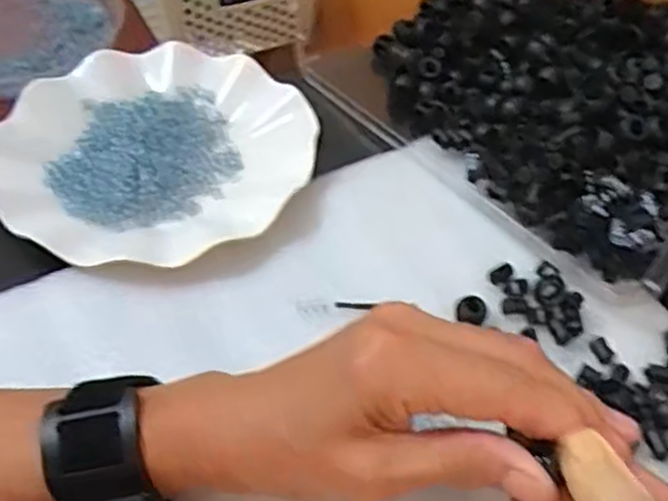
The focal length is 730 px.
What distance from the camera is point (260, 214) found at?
41.7cm

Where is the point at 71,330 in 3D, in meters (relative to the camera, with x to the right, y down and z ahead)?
(-0.140, 0.043, 0.396)

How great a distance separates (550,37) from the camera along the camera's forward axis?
474mm

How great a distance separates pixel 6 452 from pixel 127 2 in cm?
77.0

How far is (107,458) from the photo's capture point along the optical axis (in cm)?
27.2

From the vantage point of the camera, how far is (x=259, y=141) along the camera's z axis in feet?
1.537

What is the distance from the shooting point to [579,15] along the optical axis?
472mm

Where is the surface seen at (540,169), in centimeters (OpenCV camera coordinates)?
(11.7, -4.5, 40.6)

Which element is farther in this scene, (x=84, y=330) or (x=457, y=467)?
(x=84, y=330)

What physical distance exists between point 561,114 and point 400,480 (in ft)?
0.848

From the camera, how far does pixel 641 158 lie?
0.388 meters

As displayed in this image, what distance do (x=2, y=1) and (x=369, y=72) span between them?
61.9cm

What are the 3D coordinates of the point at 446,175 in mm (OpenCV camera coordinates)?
(71, -46, 451)

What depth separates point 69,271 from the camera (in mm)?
389

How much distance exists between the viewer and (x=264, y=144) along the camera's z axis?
0.465 m

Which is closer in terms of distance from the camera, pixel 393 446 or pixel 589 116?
pixel 393 446

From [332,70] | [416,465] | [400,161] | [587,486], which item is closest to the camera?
[587,486]

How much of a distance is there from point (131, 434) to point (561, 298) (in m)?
0.233

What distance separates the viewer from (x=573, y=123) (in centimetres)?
41.3

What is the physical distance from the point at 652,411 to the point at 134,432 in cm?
23.9

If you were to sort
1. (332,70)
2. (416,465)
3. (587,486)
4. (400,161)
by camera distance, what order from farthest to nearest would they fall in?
1. (332,70)
2. (400,161)
3. (416,465)
4. (587,486)

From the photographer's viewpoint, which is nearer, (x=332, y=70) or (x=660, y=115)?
(x=660, y=115)

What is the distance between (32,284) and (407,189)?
21.6cm
